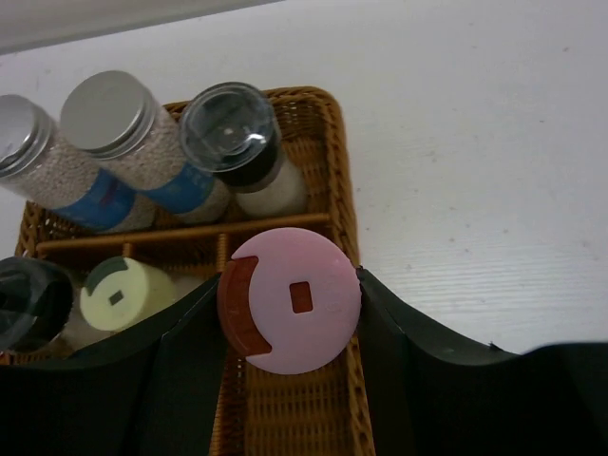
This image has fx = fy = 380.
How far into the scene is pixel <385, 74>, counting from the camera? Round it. roughly 39 cm
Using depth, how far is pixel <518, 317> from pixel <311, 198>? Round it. roughly 20 cm
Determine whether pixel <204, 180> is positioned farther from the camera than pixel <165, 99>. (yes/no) no
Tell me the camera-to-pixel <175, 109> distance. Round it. roughly 34 cm
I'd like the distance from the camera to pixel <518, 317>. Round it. roughly 29 cm
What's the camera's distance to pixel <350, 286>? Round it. roughly 12 cm
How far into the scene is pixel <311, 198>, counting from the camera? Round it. roughly 35 cm
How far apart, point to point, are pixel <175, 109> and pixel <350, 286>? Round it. roughly 29 cm
